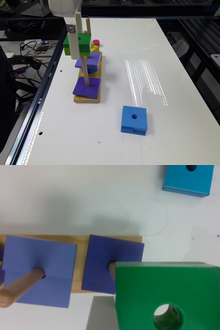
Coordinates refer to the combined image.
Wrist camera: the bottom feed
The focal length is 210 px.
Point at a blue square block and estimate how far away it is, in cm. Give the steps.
Location: (188, 179)
Edge pixels: (165, 174), (211, 181)
Size in the image = √((211 - 165)² + (181 - 174)²) = 47 px
Real size ≈ 6.9 cm
Distance from the camera = focal length × real size / size in the image = 210 × 6.9 / 47 = 30.8 cm
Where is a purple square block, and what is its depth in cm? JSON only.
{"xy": [97, 263], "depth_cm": 29.1}
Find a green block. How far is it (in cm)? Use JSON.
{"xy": [179, 289], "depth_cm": 10.8}
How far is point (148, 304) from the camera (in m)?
0.11
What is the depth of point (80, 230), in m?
0.32
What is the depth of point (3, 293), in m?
0.14
